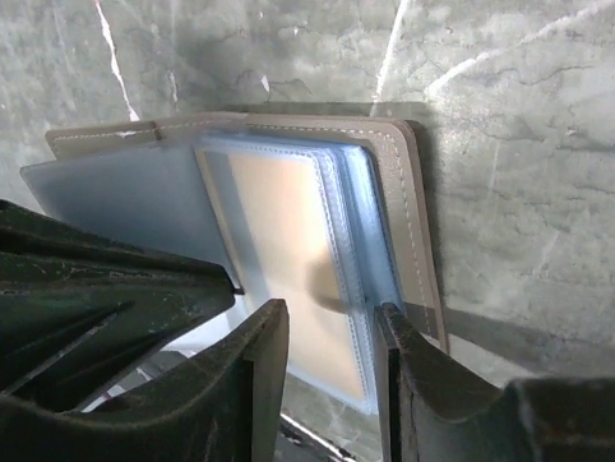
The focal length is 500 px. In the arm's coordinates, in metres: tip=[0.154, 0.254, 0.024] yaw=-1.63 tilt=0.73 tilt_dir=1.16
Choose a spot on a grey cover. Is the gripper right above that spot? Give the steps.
Grey cover: pixel (424, 227)
Where the gripper would land: (345, 301)
Offset right in the image ≈ 0.018 m
Offset up in the image ≈ 0.030 m
Image right, in the arm's axes = (cos(yaw), sin(yaw)) = (cos(-1.63), sin(-1.63)) = (-0.059, -0.998)
Image up, in the arm's axes = (-sin(yaw), cos(yaw)) = (0.998, -0.059)
Move = offset right × image right + offset up × image up = 0.018 × (-0.059, -0.998) + 0.030 × (0.998, -0.059) = (0.029, -0.020) m
Goal = tip + move = (0.154, 0.254) + (0.029, -0.020) = (0.183, 0.234) m
Length of the move = √(0.029² + (-0.020)²) = 0.035 m
Lined up (within 0.02 m)? 0.035 ≥ 0.02, so no
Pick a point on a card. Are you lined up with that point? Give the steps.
Card: pixel (283, 234)
Where the gripper would land: (345, 301)
Offset right in the image ≈ -0.025 m
Offset up in the image ≈ 0.014 m
Image right, in the arm's axes = (cos(yaw), sin(yaw)) = (cos(-1.63), sin(-1.63)) = (-0.059, -0.998)
Image up, in the arm's axes = (-sin(yaw), cos(yaw)) = (0.998, -0.059)
Move = offset right × image right + offset up × image up = -0.025 × (-0.059, -0.998) + 0.014 × (0.998, -0.059) = (0.015, 0.024) m
Goal = tip + move = (0.154, 0.254) + (0.015, 0.024) = (0.169, 0.278) m
Length of the move = √(0.015² + 0.024²) = 0.028 m
Lined up (within 0.02 m)? 0.028 ≥ 0.02, so no
